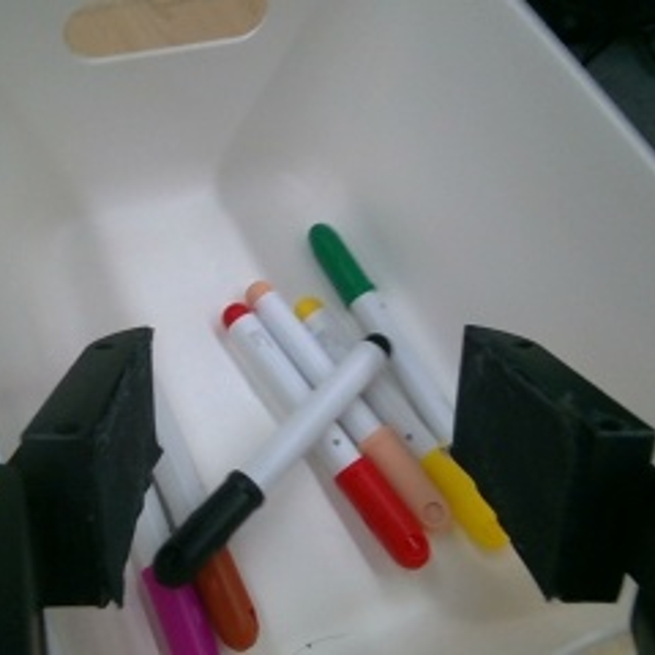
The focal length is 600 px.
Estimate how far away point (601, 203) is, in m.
0.184
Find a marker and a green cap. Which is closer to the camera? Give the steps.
Marker: pixel (375, 438), depth ≈ 25.0 cm
Green cap: pixel (342, 268), depth ≈ 29.0 cm
Comparison: 25.0 < 29.0
Answer: marker
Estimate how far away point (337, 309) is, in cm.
29.5
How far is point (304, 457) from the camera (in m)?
0.258
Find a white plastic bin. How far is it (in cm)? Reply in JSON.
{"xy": [135, 176], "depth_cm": 29.3}
